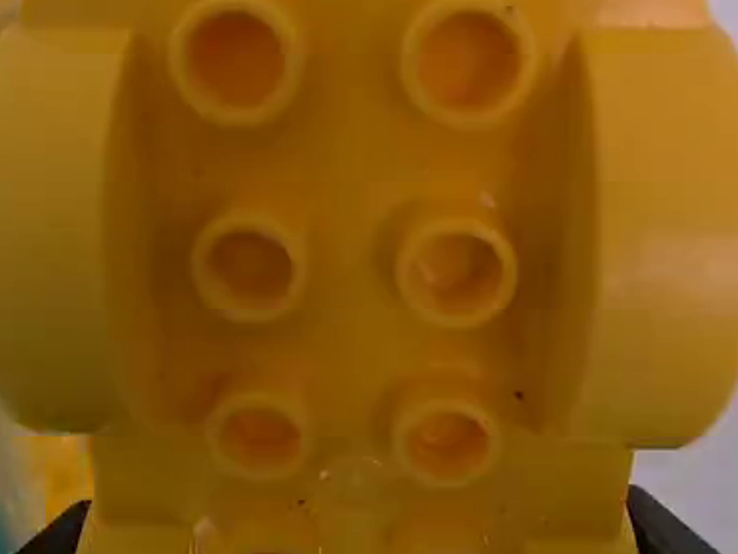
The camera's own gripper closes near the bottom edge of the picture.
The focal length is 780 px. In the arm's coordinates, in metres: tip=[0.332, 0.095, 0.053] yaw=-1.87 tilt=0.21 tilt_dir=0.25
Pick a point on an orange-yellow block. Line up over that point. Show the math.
Orange-yellow block: at (387, 226)
Going straight down, the gripper lands at: (394, 308)
Gap right in the picture ≈ 0.006 m
Gap up in the picture ≈ 0.043 m
Picture right, in the arm's axes = (cos(yaw), sin(yaw)) = (cos(-1.87), sin(-1.87)) = (-0.295, -0.956)
Picture up, in the arm's axes = (-sin(yaw), cos(yaw)) = (0.956, -0.295)
Move = gap right × picture right + gap up × picture up = 0.006 × (-0.295, -0.956) + 0.043 × (0.956, -0.295) = (0.039, -0.018) m
Goal = tip + move = (0.332, 0.095) + (0.039, -0.018) = (0.371, 0.077) m
Length of the move = √(0.039² + (-0.018)²) = 0.043 m
Lined up before moving (within 0.02 m)? 0.043 ≥ 0.02, so no
